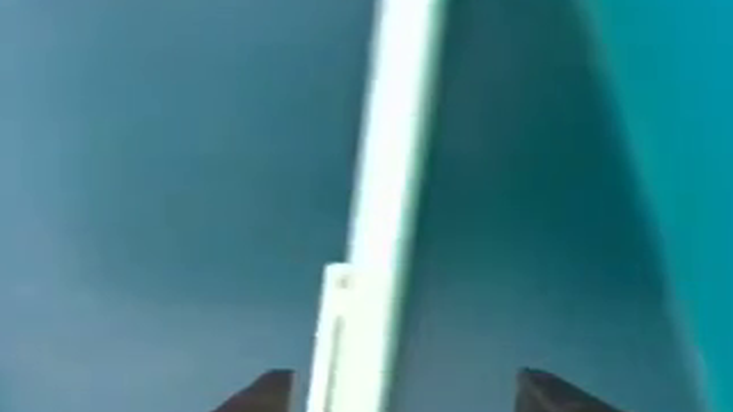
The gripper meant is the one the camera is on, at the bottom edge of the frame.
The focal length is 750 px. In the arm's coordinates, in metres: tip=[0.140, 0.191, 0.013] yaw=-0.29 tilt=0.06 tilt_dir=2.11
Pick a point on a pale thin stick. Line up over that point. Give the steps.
Pale thin stick: pixel (381, 204)
Spot straight below the gripper: (413, 336)
Gap right in the image ~ -0.006 m
Gap up in the image ~ 0.025 m
Image right, in the arm's axes = (cos(yaw), sin(yaw)) = (cos(-0.29), sin(-0.29)) = (0.958, -0.286)
Image up, in the arm's axes = (-sin(yaw), cos(yaw)) = (0.286, 0.958)
Move = gap right * image right + gap up * image up = -0.006 * (0.958, -0.286) + 0.025 * (0.286, 0.958) = (0.001, 0.026) m
New position = tip + move = (0.140, 0.191) + (0.001, 0.026) = (0.141, 0.217) m
Length of the move = sqrt(0.001**2 + 0.026**2) = 0.026 m
Lined up to begin with (within 0.02 m)? 0.026 >= 0.02, so no
